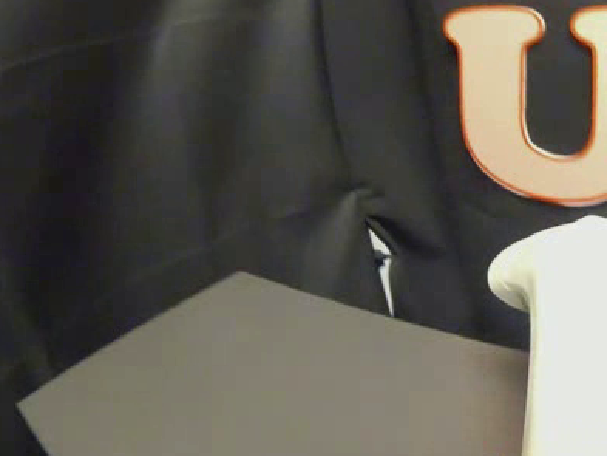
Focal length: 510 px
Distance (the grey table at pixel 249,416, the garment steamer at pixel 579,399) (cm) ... 25.4
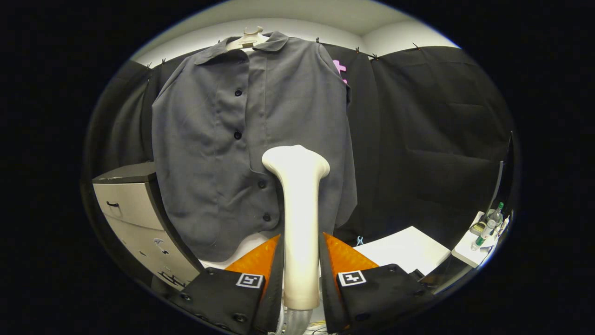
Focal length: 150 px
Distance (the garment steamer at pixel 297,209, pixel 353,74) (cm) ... 116.3
